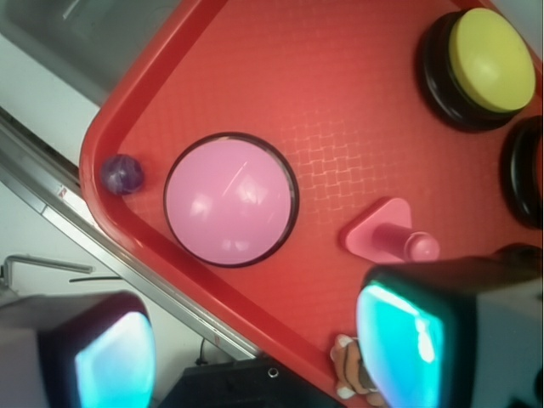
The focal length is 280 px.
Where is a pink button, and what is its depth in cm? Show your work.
Location: (231, 195)
Edges: (165, 200), (297, 200)
Span in the image = 297 - 165 = 132 px
Actual span ≈ 7.3 cm
Distance = focal length * actual span / span in the image = 280 * 7.3 / 132 = 15.5 cm
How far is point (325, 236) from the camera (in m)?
0.186
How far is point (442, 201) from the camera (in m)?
0.186
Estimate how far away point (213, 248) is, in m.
0.152
